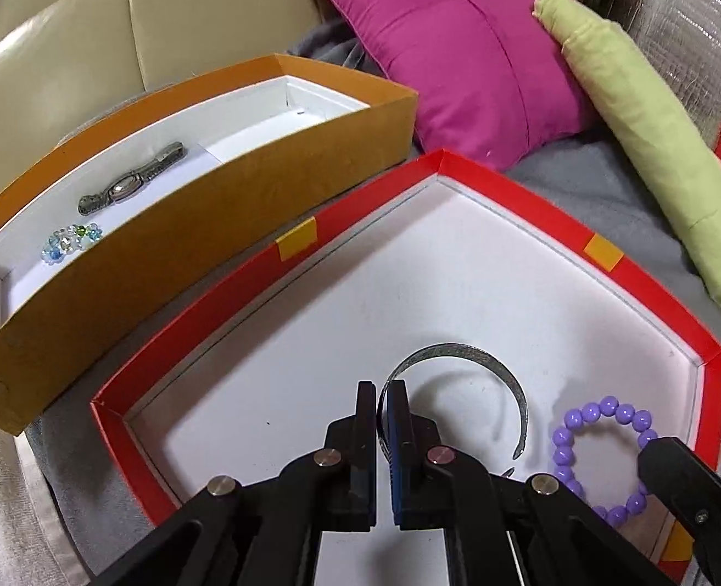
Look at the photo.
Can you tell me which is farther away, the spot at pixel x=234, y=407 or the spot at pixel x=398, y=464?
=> spot at pixel x=234, y=407
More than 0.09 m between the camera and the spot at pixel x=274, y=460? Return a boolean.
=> True
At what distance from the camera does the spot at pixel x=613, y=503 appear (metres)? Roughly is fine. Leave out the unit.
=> 0.10
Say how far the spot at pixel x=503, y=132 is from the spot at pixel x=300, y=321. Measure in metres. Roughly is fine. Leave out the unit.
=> 0.24
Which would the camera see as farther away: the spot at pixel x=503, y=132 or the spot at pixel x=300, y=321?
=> spot at pixel x=503, y=132
